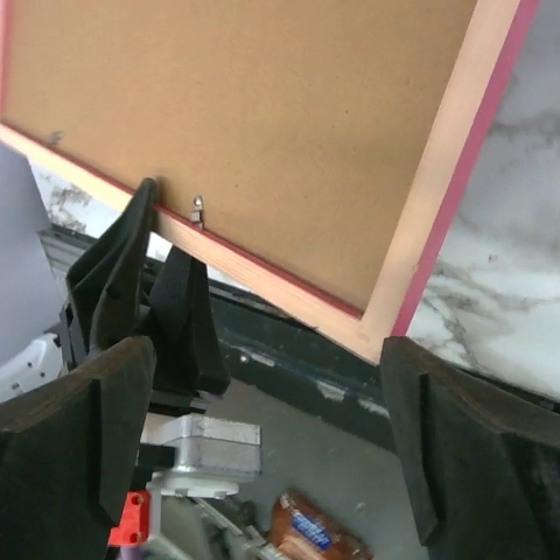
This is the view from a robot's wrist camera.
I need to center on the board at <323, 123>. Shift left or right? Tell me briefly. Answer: Right, that's it.
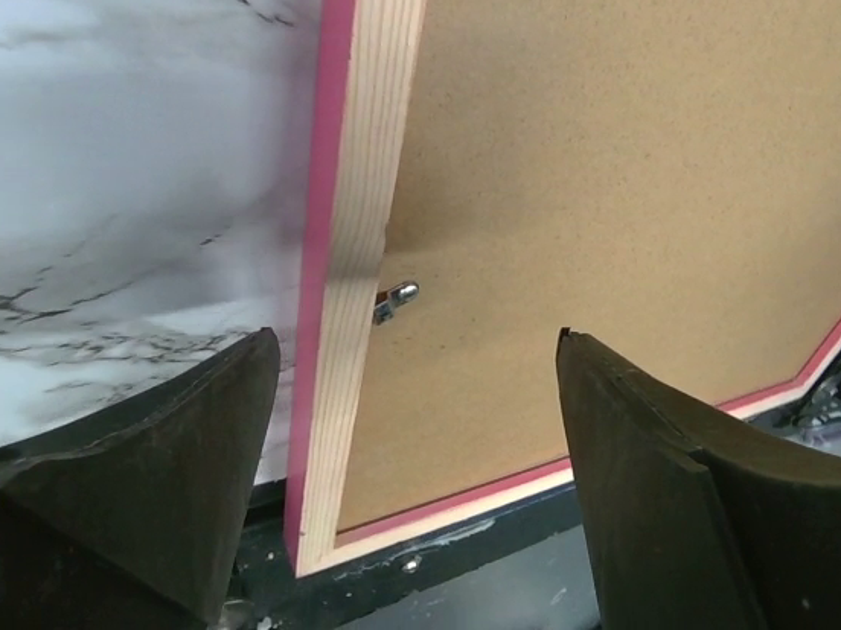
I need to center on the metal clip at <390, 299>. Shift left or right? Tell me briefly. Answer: Left, that's it.
